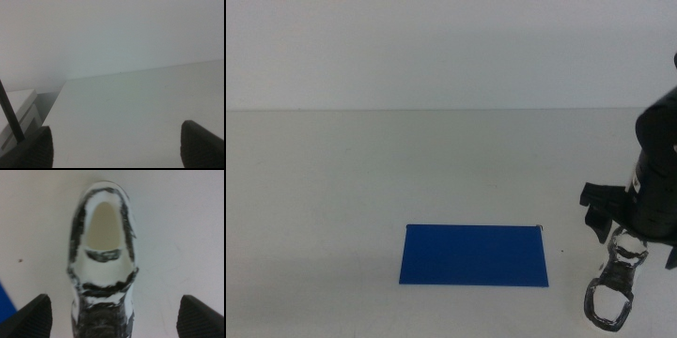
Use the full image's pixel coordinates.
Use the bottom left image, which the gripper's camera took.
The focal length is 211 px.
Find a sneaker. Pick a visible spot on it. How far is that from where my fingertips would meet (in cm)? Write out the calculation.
Where the fingertips would meet: at (114, 309), depth ≈ 11.9 cm
Sneaker: at (103, 263), depth ≈ 14.0 cm
Ahead = object depth - fingertip depth = 14.0 - 11.9 = 2.1 cm
Right of the fingertips ≈ -0.7 cm
Down from the fingertips ≈ -2.5 cm
Straight-line distance = √(ahead² + right² + down²) = √(2.1² + (-0.7)² + (-2.5)²) = 3.3 cm
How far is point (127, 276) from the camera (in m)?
0.144
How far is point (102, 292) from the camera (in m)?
0.146
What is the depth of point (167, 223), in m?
0.195
